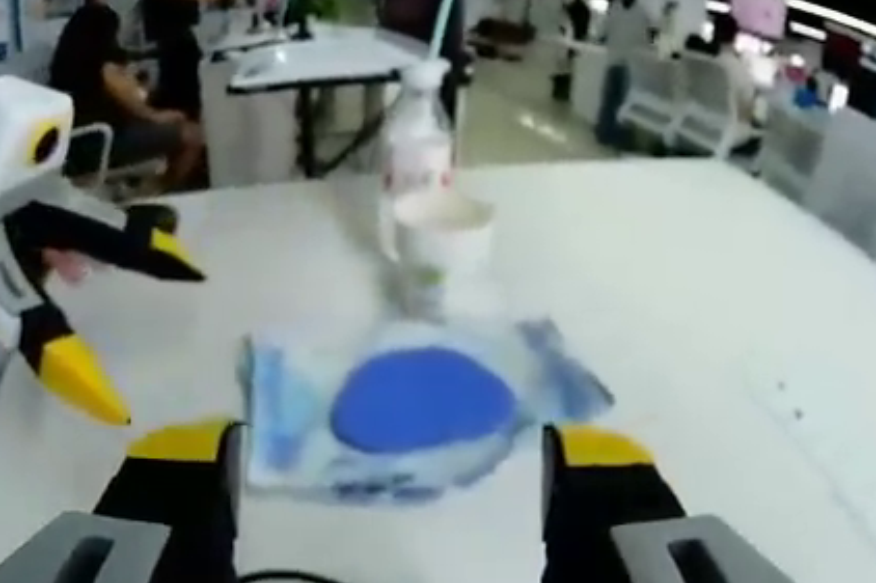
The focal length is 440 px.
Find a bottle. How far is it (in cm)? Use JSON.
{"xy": [416, 133], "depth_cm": 34.0}
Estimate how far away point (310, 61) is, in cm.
58.0
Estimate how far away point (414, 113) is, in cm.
34.1
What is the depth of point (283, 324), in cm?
32.0
